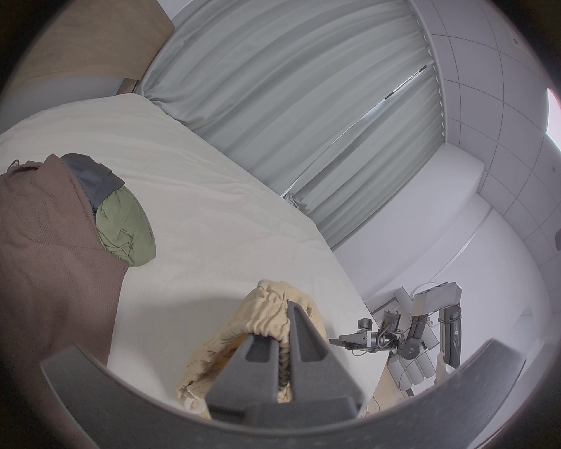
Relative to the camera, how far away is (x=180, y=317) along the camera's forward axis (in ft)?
0.614

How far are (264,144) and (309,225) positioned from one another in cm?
80.8

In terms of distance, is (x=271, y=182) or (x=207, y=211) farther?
(x=271, y=182)

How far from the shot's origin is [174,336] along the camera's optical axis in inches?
6.29

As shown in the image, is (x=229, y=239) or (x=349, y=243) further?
(x=349, y=243)

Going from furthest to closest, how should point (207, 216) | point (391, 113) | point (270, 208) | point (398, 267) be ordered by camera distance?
point (398, 267)
point (391, 113)
point (270, 208)
point (207, 216)

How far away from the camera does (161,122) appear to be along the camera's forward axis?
1.814 ft

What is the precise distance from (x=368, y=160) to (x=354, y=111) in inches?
22.47

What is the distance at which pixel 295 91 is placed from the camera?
841 millimetres

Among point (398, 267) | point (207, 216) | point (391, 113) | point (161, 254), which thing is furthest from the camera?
point (398, 267)

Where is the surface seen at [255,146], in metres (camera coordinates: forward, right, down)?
(1.054, -0.186, -0.589)

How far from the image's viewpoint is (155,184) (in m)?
0.315

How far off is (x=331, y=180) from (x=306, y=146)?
1.446ft

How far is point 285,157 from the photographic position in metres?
1.185

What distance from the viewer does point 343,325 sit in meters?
0.522

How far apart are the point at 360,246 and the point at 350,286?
3.987 feet

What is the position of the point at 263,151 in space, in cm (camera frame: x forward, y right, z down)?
(109.7, -13.3, -56.7)

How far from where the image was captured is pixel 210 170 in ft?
2.063

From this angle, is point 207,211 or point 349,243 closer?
point 207,211

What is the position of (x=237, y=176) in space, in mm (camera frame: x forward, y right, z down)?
(867, -257, -291)

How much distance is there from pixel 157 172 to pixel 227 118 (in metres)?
0.778

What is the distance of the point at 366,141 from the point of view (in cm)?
119.5

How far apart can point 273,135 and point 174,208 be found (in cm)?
96.9
